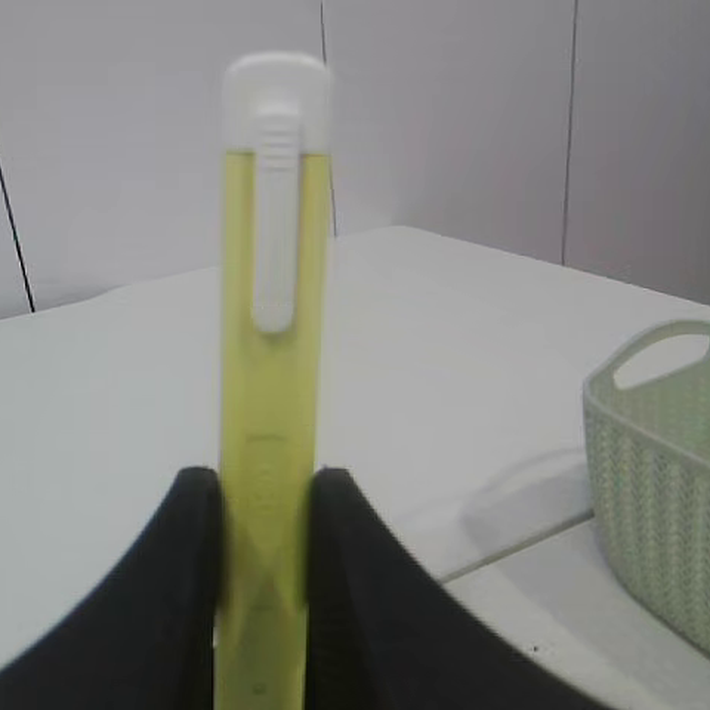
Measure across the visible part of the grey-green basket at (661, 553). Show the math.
True span ≈ 12.5 cm
Opposite edges: (653, 330), (653, 611)
Apparent span = 611 - 330 = 281 px
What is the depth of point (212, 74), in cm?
83.0
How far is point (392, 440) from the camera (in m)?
0.471
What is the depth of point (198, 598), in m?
0.085
